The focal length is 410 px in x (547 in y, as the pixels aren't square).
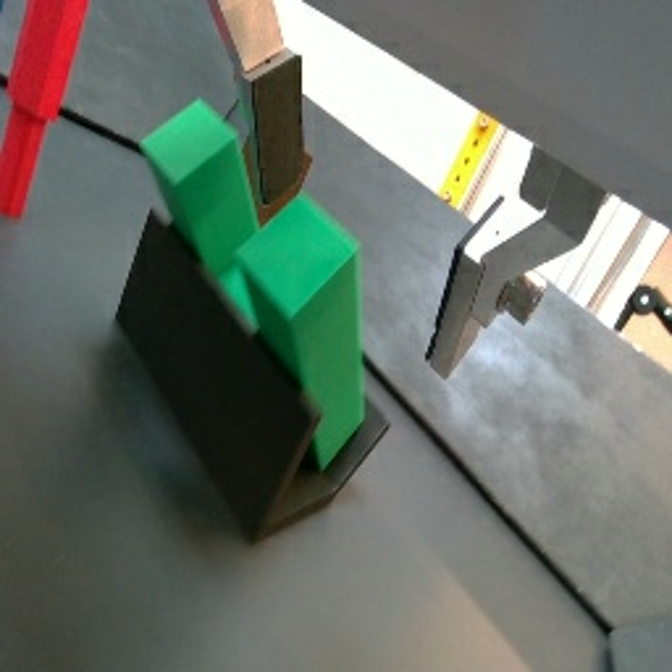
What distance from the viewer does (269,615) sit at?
0.460 ft

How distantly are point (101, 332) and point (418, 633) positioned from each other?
0.591 ft

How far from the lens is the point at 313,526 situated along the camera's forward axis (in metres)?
0.19

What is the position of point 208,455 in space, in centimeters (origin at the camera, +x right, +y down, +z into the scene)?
(-5.0, 3.7, 17.3)

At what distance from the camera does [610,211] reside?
0.47 meters

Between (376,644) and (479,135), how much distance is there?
497 mm

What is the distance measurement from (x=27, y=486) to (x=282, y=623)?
0.286 feet

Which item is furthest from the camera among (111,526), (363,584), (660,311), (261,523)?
(660,311)

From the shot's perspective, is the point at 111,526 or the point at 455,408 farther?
the point at 455,408

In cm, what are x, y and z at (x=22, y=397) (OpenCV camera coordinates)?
(-10.8, 1.6, 14.4)

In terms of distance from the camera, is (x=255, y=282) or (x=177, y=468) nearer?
(x=255, y=282)

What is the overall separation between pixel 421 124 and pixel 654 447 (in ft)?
1.35

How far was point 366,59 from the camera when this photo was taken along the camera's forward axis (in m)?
0.61

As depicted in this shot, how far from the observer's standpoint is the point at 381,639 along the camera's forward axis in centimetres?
16.3

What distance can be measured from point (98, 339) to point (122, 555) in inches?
3.71

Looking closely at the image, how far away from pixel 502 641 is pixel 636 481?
0.20 m

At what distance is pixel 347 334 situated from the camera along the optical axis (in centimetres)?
15.8

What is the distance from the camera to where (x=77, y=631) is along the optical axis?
0.342ft

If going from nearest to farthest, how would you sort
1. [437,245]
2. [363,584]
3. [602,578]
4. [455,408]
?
[363,584], [602,578], [455,408], [437,245]

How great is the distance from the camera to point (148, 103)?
0.47 meters

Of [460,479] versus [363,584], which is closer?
[363,584]

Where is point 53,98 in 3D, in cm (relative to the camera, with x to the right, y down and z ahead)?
(-14.1, -9.3, 20.9)

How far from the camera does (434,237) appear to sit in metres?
0.47
